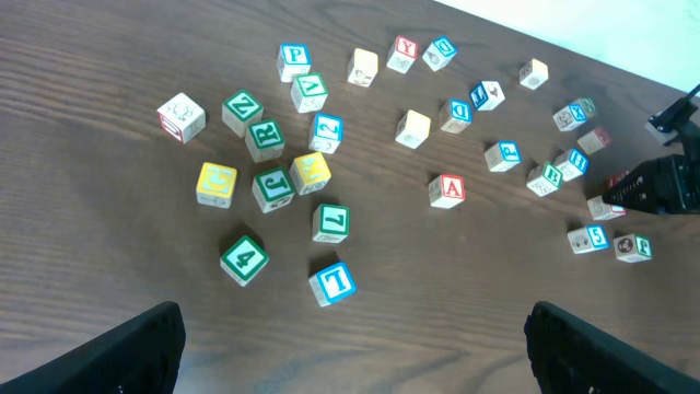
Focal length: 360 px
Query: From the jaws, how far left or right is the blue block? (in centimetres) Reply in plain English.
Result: Approximately 1.9 cm to the left.
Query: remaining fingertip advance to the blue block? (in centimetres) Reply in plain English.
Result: Close to 18.5 cm.
